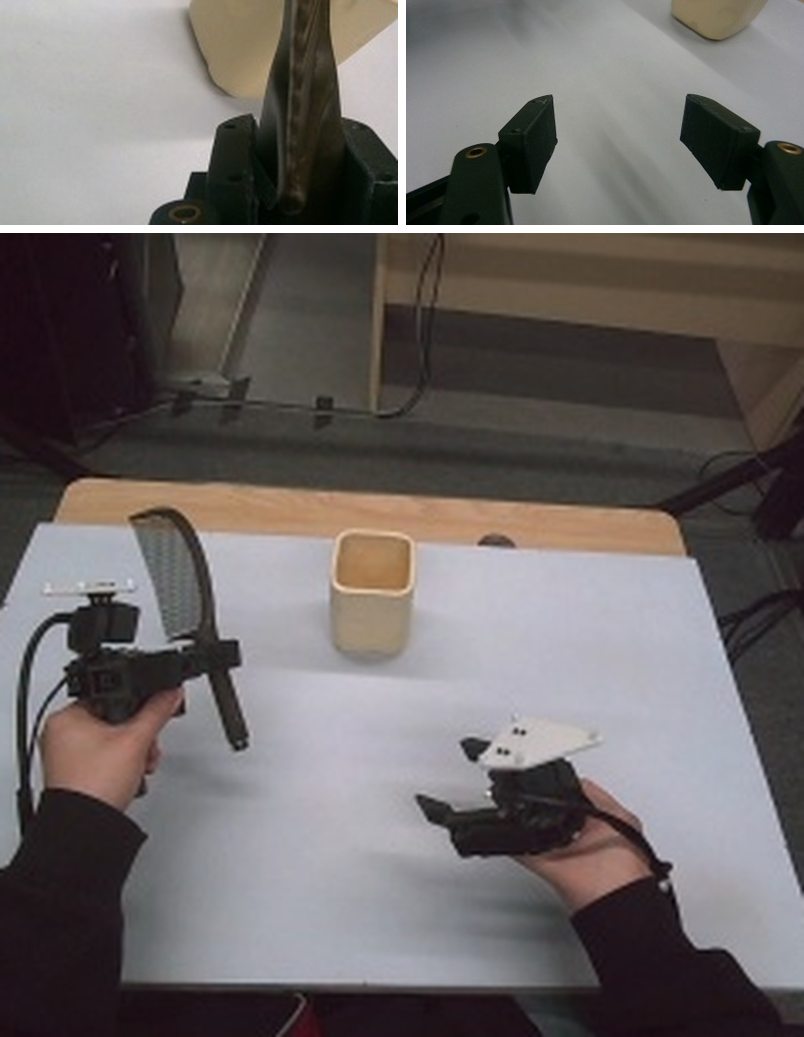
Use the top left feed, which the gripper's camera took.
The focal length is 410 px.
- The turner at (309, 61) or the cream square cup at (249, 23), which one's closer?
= turner
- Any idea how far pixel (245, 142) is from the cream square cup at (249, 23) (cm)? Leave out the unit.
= 15.0
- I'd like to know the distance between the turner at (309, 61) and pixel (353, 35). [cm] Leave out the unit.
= 16.6
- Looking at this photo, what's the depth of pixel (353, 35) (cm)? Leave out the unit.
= 22.8
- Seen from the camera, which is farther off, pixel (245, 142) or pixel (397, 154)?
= pixel (397, 154)
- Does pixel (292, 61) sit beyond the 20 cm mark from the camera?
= no
